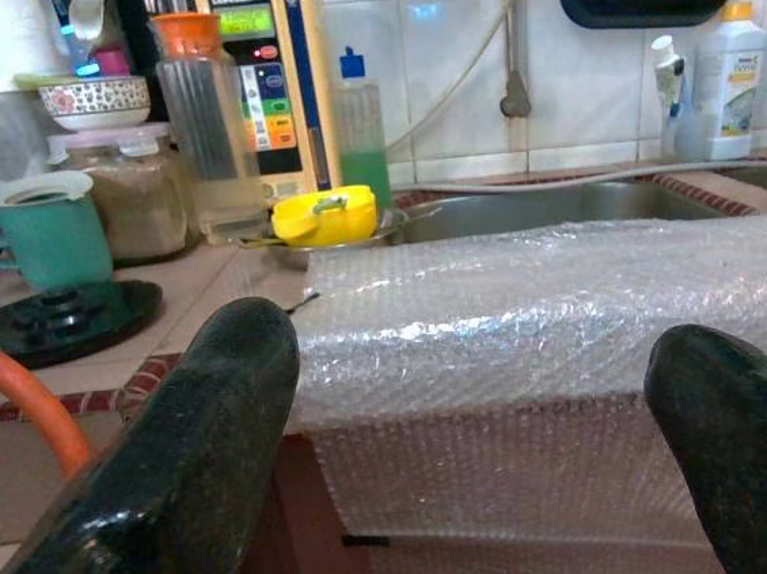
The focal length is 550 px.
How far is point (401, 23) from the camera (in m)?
0.828
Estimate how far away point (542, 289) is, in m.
0.422
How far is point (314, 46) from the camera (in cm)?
66.9
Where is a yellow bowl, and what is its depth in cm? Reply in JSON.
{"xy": [335, 216], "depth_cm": 54.3}
